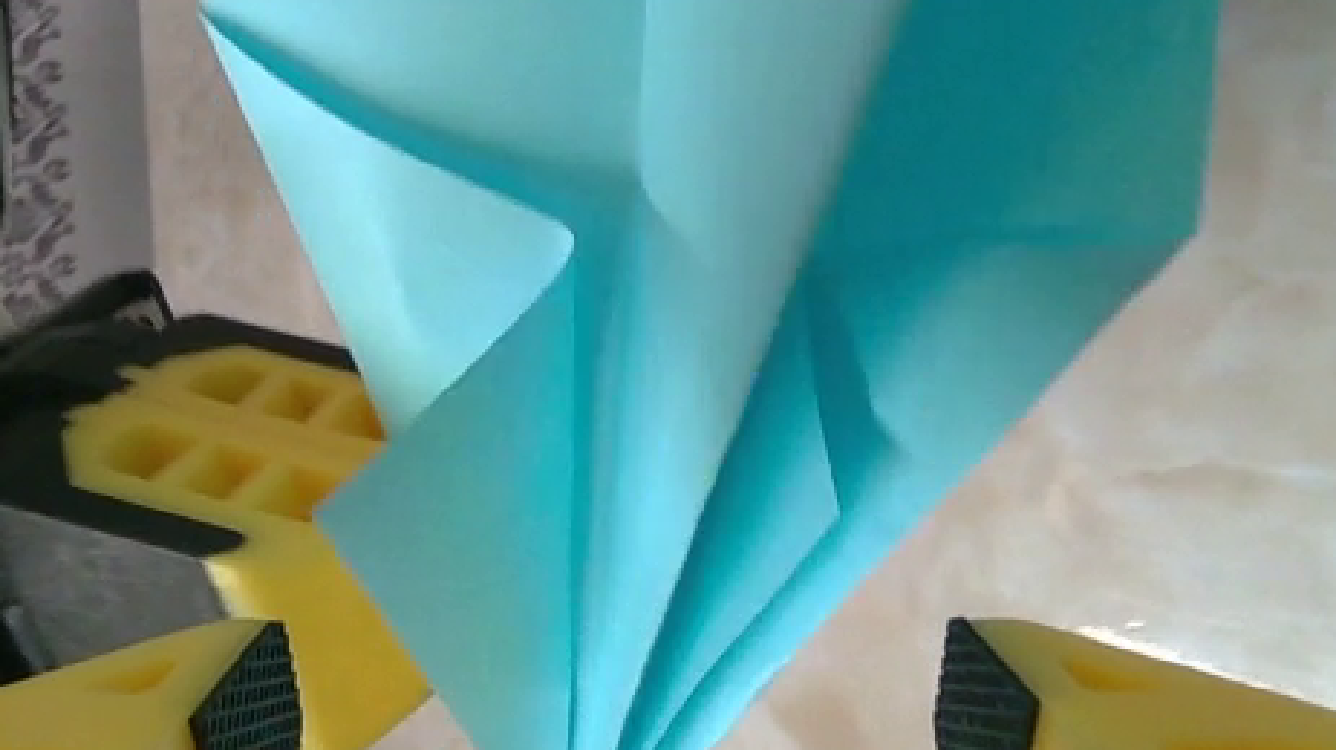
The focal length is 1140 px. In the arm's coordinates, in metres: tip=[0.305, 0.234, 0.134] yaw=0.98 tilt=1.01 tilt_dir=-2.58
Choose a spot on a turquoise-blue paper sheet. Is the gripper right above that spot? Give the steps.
Turquoise-blue paper sheet: at (673, 168)
Going straight down, the gripper lands at: (1313, 437)
Gap right in the image: about -0.020 m
Gap up in the image: about 0.041 m
Image right, in the arm's axes = (cos(yaw), sin(yaw)) = (cos(0.98), sin(0.98)) = (0.557, 0.830)
Image up, in the arm's axes = (-sin(yaw), cos(yaw)) = (-0.830, 0.557)
Move = gap right * image right + gap up * image up = -0.020 * (0.557, 0.830) + 0.041 * (-0.830, 0.557) = (-0.045, 0.006) m
Target = tip + move = (0.305, 0.234) + (-0.045, 0.006) = (0.260, 0.240) m
Distance to move = sqrt((-0.045)^2 + 0.006^2) = 0.045 m
Lined up (within 0.02 m)? 0.045 >= 0.02, so no
